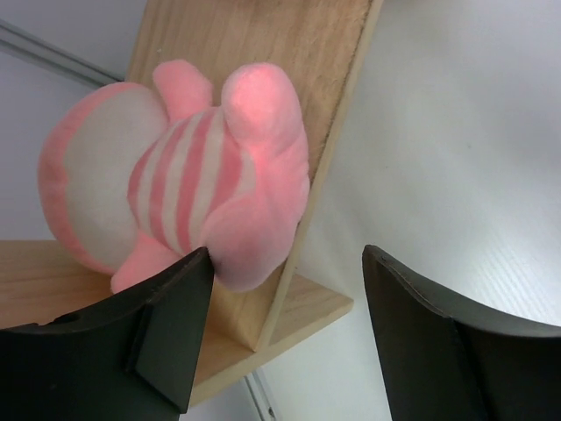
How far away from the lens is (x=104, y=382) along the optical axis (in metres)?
0.065

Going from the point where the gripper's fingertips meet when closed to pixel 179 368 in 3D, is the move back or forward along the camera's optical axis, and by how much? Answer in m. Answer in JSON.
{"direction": "back", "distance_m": 0.044}

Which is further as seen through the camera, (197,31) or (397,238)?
(397,238)

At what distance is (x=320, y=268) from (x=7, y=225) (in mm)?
356

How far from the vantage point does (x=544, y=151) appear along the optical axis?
324mm

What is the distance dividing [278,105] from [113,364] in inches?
4.19

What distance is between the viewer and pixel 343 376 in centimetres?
40.0

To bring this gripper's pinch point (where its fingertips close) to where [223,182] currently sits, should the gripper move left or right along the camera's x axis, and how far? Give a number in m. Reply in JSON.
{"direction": "left", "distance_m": 0.028}

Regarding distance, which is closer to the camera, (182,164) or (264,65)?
(264,65)

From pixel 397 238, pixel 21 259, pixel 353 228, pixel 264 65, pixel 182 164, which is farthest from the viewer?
pixel 353 228

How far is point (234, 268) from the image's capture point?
0.144 m

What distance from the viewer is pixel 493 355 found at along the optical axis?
5.4 centimetres

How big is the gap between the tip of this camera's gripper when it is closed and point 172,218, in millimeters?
57

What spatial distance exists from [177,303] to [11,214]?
0.397 metres

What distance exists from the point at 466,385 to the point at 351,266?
34.6 centimetres

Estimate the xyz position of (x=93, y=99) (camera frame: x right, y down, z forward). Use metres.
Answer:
(-0.108, -0.063, 0.192)

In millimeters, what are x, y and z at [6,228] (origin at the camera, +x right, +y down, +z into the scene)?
(-304, 19, 369)

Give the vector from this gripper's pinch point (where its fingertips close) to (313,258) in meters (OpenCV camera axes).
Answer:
(0.035, 0.040, 0.279)

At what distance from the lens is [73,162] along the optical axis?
0.596 ft

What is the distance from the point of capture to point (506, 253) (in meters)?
0.332

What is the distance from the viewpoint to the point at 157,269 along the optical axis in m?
0.167

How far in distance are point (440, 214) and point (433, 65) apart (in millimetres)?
166

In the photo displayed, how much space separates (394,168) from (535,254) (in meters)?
0.160

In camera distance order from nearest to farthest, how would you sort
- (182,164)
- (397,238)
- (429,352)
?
(429,352), (182,164), (397,238)

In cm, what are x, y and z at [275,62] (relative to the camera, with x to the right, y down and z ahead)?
(-0.6, -9.6, 22.0)

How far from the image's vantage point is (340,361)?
1.319 feet

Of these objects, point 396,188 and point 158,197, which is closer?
point 158,197
